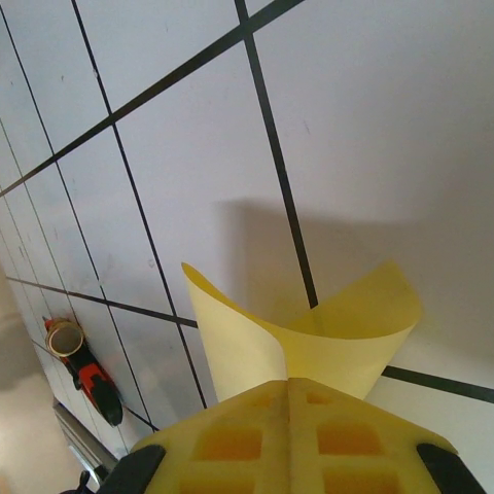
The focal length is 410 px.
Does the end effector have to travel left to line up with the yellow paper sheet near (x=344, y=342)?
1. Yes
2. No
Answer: 2.
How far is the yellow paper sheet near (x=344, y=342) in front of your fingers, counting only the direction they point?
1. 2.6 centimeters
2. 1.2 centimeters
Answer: 2.
